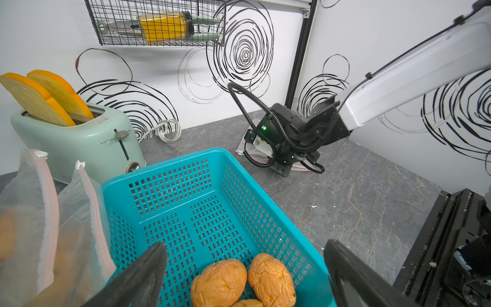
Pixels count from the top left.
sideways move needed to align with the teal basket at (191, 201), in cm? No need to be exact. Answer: 13 left
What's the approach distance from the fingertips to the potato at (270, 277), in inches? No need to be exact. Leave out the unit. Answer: 4
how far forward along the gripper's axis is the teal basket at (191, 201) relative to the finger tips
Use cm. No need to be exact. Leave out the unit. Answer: 26
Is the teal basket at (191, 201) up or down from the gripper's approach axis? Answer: down
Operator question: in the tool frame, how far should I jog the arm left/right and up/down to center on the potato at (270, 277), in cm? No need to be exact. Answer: 4 right, 18 down
